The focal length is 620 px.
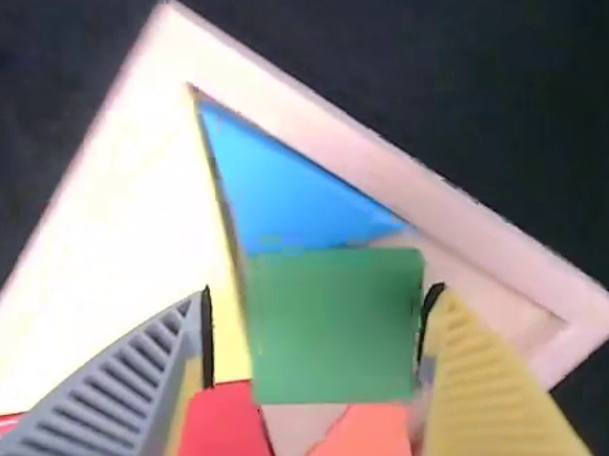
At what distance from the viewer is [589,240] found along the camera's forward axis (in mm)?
140

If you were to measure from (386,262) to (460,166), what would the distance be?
0.02m

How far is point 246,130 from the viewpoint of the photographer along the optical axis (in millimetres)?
121

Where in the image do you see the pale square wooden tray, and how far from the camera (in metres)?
(115,189), 0.126 metres

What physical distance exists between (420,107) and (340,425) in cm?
8.2

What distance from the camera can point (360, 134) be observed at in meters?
0.12

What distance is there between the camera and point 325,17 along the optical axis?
0.385 ft

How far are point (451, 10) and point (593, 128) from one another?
0.04m

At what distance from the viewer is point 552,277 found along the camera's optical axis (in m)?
0.14

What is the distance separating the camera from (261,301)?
133 millimetres

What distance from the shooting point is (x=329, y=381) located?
0.14 m

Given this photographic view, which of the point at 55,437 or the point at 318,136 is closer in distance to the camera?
the point at 55,437

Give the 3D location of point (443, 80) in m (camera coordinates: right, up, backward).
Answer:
(0.026, 0.028, -0.121)

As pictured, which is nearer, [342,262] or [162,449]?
[162,449]

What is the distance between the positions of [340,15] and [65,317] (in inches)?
3.49

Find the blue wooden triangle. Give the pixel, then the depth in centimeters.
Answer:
[287,189], 12.7 centimeters

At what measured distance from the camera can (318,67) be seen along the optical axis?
0.12 m

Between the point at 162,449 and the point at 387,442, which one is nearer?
the point at 162,449

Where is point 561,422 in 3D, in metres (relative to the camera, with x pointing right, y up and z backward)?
(0.037, -0.028, -0.095)
